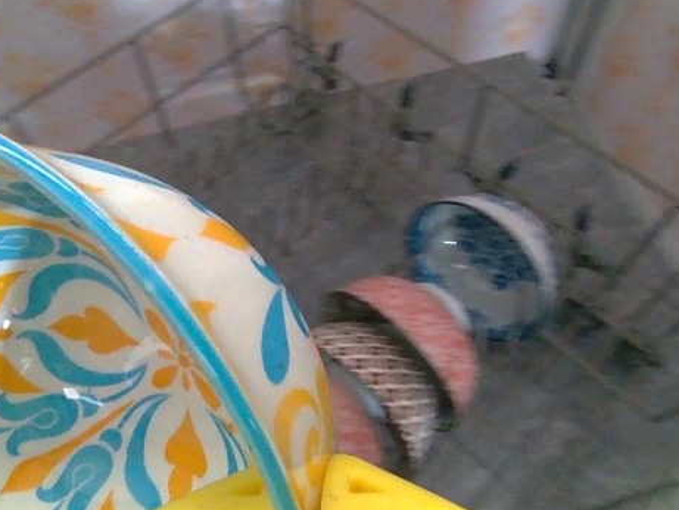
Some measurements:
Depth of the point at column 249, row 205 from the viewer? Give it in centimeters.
55.4 cm
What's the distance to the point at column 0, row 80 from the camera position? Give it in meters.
0.513 m
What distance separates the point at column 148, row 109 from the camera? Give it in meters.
0.583 m
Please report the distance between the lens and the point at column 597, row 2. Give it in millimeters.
600 mm
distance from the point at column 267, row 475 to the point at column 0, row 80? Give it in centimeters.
56.9 cm
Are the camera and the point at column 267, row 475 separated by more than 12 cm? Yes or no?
no
